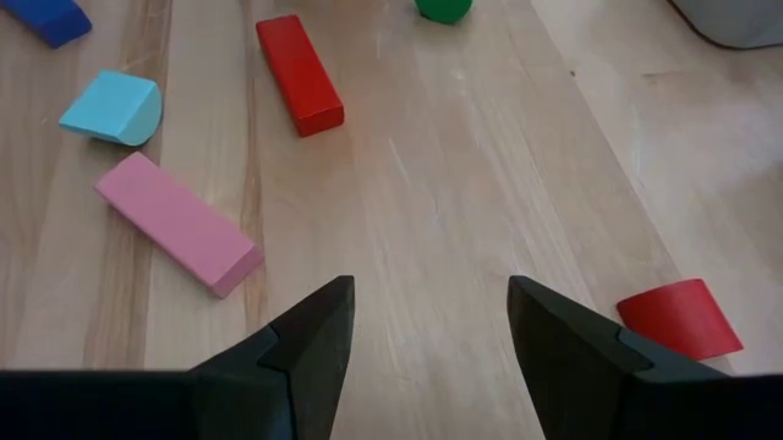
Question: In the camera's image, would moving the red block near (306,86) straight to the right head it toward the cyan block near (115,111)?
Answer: no

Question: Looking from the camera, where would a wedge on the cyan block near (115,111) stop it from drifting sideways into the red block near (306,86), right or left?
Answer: right

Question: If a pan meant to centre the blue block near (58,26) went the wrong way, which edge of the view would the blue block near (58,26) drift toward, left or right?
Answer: left

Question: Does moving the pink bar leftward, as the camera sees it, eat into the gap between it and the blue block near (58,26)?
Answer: yes

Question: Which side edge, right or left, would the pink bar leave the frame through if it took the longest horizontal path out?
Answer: right

